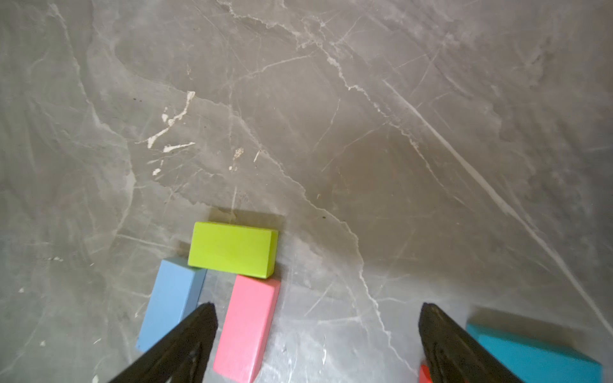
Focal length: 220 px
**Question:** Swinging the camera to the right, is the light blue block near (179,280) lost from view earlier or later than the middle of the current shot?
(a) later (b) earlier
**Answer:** b

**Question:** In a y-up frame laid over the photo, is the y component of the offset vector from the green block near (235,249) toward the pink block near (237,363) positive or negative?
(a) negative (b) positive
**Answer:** a

